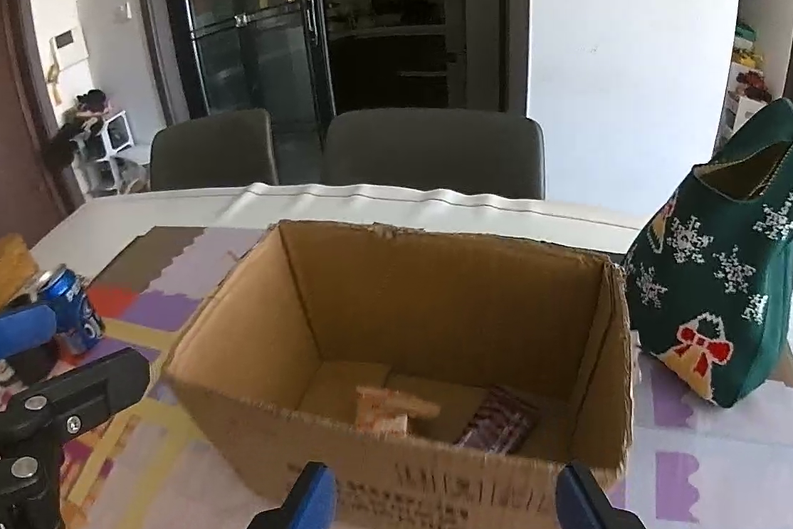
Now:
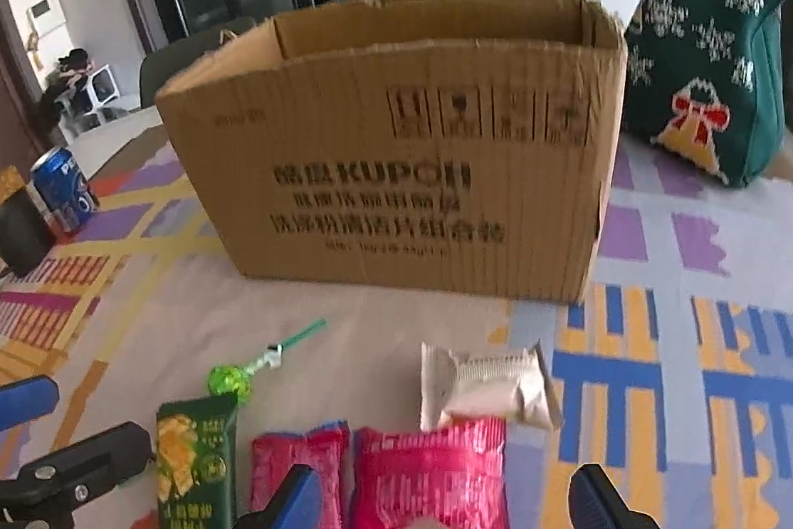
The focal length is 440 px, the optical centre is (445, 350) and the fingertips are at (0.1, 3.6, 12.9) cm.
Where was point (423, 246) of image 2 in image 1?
out of view
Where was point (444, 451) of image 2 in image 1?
out of view
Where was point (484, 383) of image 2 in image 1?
out of view
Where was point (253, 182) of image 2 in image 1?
[267, 461]
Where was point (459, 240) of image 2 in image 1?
out of view
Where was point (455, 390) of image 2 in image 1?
out of view
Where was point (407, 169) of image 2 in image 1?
[411, 500]
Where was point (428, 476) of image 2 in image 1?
out of view
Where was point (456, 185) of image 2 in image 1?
[454, 515]
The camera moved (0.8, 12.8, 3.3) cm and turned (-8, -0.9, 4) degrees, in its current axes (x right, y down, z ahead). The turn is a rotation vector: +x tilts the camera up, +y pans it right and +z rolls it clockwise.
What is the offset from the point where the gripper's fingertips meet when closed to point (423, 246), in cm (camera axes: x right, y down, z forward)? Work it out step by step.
Same point in image 1: out of view, so can't triangulate
Depth ≈ 22.9 cm
Right of the camera = (x − centre x) × depth ÷ focal length = (423 − 445) × 22.9 ÷ 440 = -1.1 cm
Down from the camera = (y − centre y) × depth ÷ focal length = (246 − 350) × 22.9 ÷ 440 = -5.4 cm
Offset = (right, down, depth) − fingertips = (-1.1, -5.4, 22.9) − (0.1, 3.6, 12.9) = (-1.2, -9.0, 10.0) cm
Is that point where the fingertips would close? no
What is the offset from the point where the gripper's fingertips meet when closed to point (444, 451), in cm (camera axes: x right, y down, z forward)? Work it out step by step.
Same point in image 1: out of view, so can't triangulate
Depth ≈ 17.4 cm
Right of the camera = (x − centre x) × depth ÷ focal length = (444 − 445) × 17.4 ÷ 440 = 0.0 cm
Down from the camera = (y − centre y) × depth ÷ focal length = (451 − 350) × 17.4 ÷ 440 = 4.0 cm
Offset = (right, down, depth) − fingertips = (0.0, 4.0, 17.4) − (0.1, 3.6, 12.9) = (-0.1, 0.4, 4.5) cm
Is that point where the fingertips would close? no
